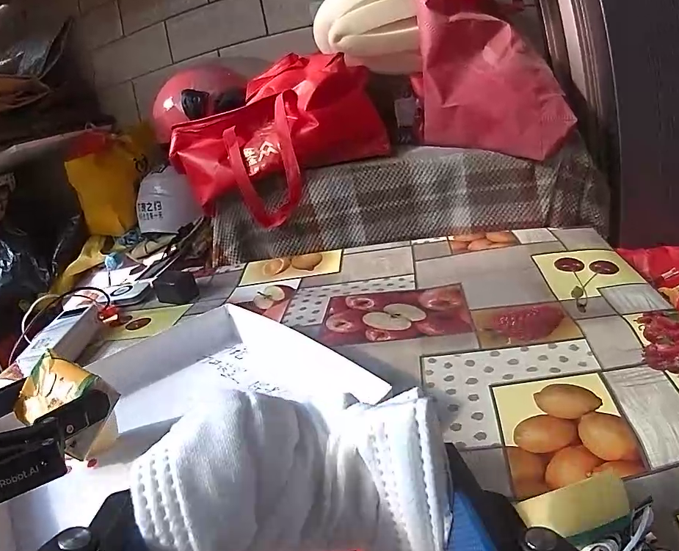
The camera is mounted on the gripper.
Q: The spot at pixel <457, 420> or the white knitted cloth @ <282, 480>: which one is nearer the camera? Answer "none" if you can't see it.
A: The white knitted cloth @ <282, 480>.
